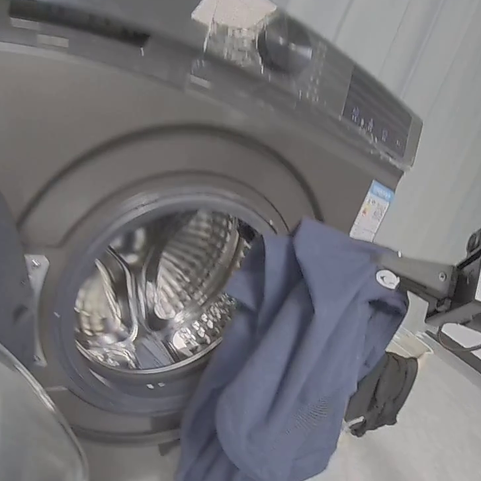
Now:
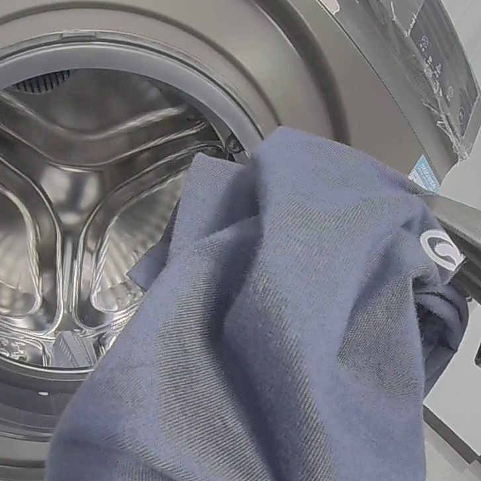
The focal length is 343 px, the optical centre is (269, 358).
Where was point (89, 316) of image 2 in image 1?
[155, 323]
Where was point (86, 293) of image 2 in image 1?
[150, 307]
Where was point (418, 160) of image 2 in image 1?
[371, 185]
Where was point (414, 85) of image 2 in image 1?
[354, 142]
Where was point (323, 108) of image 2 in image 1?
[294, 184]
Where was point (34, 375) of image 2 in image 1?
[143, 376]
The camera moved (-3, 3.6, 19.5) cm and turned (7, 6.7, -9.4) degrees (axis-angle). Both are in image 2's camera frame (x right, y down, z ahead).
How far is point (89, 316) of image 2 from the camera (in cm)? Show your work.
Match in image 1: (155, 323)
Lens distortion: too large to triangulate
Estimated depth ≈ 55.8 cm
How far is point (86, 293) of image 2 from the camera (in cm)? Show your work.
Match in image 1: (150, 307)
Lens distortion: too large to triangulate
Estimated depth ≈ 52.9 cm
